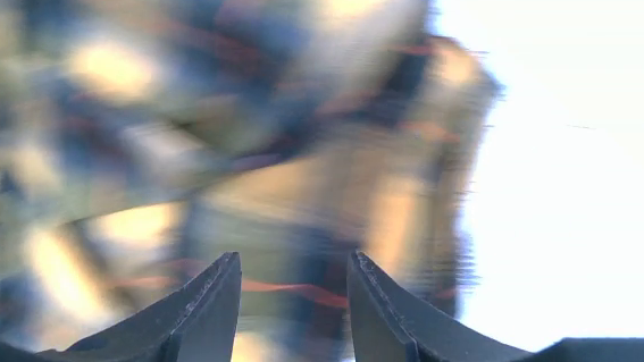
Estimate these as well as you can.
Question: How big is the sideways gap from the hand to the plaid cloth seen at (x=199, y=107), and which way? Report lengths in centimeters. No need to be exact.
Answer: left: 5cm

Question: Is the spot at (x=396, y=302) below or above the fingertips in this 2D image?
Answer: below

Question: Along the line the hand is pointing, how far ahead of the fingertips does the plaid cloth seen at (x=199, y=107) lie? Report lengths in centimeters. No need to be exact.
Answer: 11cm

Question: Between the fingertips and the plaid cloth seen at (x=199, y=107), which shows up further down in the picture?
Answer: the fingertips

